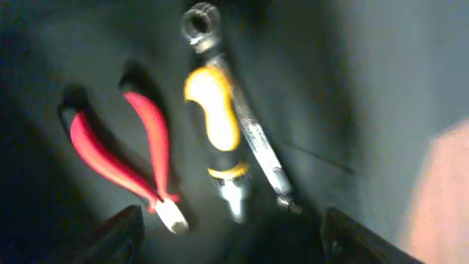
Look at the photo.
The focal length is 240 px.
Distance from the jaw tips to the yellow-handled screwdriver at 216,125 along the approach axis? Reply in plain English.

5.7 centimetres in the pointing direction.

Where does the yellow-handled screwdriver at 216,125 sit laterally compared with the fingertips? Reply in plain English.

Close to 1.0 centimetres left.

